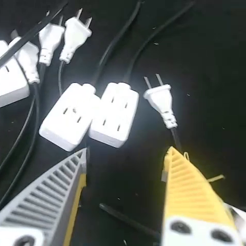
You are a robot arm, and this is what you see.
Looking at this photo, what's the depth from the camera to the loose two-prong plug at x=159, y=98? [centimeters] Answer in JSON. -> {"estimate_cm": 21.3}
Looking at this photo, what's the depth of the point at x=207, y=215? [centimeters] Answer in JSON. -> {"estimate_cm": 8.5}
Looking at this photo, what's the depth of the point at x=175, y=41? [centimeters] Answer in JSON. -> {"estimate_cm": 26.0}
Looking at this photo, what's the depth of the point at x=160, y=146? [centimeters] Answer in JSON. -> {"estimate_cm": 20.7}
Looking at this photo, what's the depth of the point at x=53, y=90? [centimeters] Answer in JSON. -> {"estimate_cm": 20.5}
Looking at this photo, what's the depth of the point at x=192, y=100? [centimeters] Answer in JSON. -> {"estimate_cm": 23.4}
